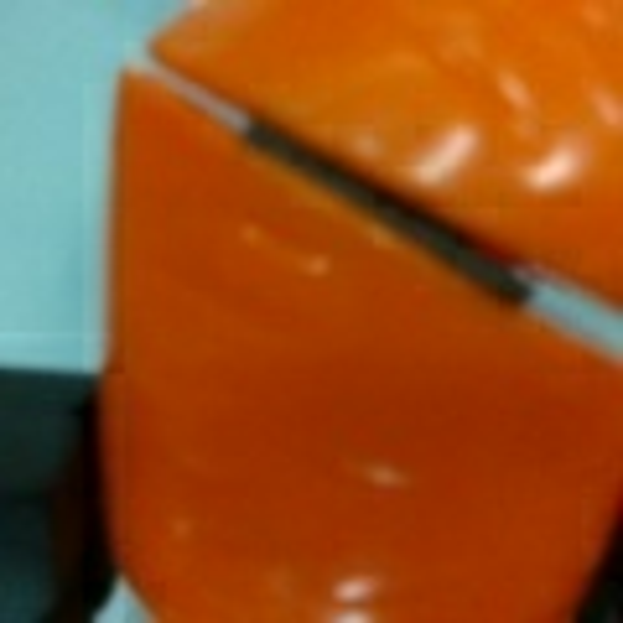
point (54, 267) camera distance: 26.2 centimetres.
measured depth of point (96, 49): 23.2 centimetres.
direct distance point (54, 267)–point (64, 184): 2.9 centimetres.
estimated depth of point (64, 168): 24.7 centimetres.
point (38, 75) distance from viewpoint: 23.4 centimetres.
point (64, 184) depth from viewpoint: 25.0 centimetres.
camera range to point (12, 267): 26.2 centimetres.
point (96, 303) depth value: 26.8 centimetres.
